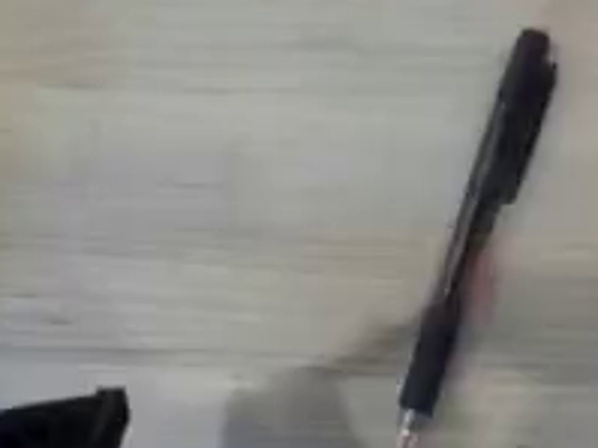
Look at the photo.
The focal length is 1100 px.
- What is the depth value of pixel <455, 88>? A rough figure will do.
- 37 centimetres.
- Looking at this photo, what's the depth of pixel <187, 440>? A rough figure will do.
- 36 centimetres.
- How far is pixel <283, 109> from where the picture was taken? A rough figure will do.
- 37 centimetres.
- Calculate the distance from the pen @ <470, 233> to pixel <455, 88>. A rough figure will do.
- 5 centimetres.
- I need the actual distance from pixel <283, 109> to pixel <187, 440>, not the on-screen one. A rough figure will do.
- 11 centimetres.
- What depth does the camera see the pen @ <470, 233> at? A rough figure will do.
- 35 centimetres.
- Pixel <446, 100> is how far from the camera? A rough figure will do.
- 37 centimetres.
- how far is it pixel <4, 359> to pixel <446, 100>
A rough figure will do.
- 17 centimetres.
